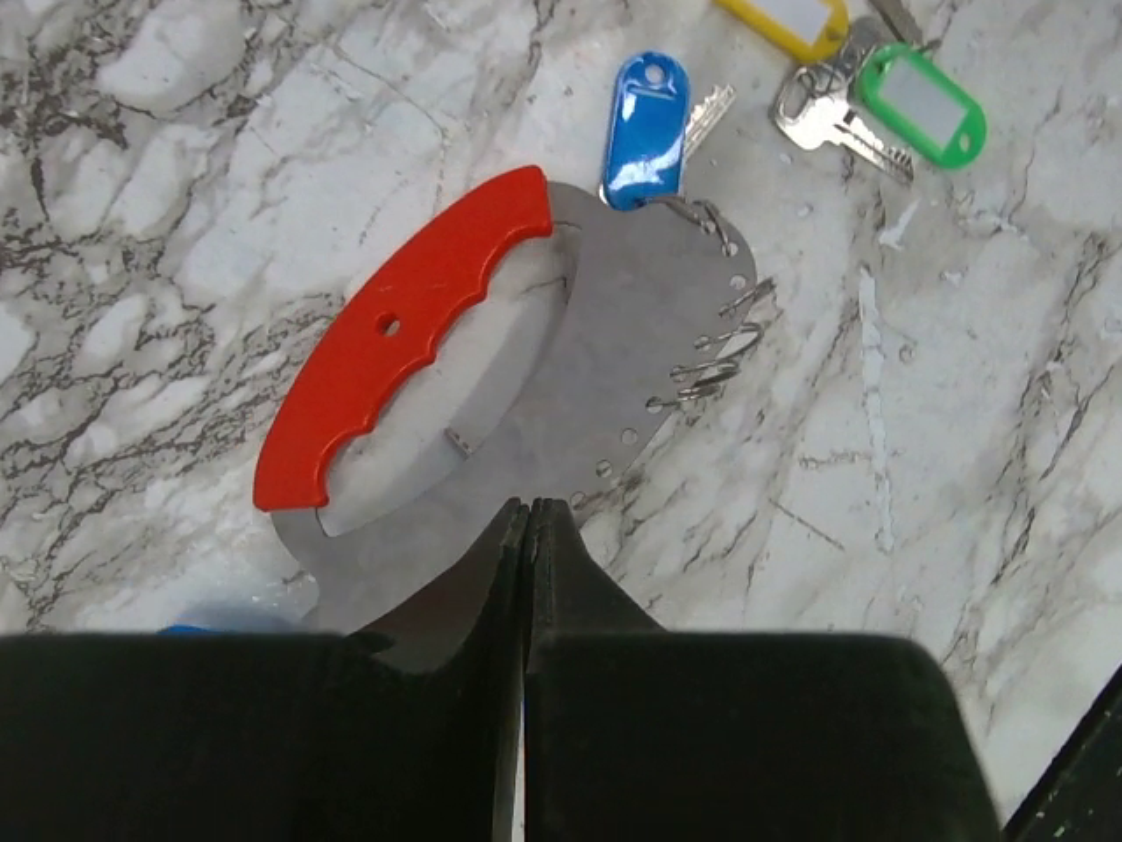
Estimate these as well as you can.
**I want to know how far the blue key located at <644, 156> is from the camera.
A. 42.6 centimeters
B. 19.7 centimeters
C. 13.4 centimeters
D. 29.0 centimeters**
B

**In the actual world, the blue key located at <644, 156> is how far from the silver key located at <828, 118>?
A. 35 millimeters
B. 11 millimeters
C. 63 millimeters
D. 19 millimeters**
C

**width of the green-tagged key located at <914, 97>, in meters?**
0.024 meters

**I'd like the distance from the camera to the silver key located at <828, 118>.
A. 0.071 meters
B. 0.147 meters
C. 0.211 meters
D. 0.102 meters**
C

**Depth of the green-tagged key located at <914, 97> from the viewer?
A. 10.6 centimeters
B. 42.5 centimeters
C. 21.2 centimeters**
C

